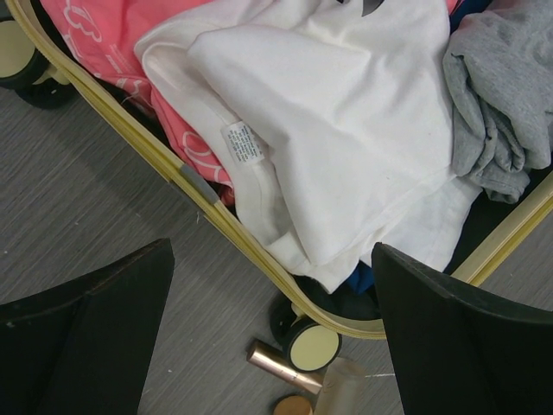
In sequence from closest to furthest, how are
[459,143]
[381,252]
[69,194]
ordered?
[381,252]
[459,143]
[69,194]

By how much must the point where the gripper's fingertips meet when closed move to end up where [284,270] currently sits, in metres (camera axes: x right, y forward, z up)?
(0.008, 0.082, -0.025)

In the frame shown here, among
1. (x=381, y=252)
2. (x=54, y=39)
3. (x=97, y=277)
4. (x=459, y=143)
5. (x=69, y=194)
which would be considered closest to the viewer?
(x=97, y=277)

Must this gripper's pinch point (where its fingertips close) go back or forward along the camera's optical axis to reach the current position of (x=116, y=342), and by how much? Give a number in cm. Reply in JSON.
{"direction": "back", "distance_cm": 5.3}

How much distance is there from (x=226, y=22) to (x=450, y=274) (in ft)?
0.832

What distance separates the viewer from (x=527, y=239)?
380 millimetres

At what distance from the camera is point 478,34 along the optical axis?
8.52 inches

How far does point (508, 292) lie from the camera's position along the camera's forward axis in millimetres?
379

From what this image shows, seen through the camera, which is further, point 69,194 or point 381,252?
point 69,194

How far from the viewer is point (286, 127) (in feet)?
0.673

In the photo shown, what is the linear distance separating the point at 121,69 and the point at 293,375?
30.7 centimetres

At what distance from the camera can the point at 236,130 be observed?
22.3cm

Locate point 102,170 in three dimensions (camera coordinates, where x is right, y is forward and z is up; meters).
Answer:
(-0.162, 0.313, 0.036)

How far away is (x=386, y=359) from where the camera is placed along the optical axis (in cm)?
36.1

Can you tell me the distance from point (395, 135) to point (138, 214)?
23.7 cm

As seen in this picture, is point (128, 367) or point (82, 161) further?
point (82, 161)

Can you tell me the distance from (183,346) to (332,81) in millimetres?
275

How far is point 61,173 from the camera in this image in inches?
12.12

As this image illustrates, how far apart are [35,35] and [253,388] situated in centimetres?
34.0

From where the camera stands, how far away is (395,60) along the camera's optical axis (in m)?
0.234

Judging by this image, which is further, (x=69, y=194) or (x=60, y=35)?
(x=69, y=194)

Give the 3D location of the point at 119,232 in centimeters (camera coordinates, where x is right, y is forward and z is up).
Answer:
(-14.8, 31.7, -2.2)

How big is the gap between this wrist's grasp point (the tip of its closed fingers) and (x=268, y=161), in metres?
0.098

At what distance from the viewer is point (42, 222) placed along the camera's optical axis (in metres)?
0.307

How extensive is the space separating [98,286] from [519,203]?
0.299 meters

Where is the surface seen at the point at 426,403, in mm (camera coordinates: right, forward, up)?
(43, 96, -56)

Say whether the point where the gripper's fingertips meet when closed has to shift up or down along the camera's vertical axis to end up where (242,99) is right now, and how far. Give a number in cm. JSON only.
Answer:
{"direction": "up", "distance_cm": 8.4}
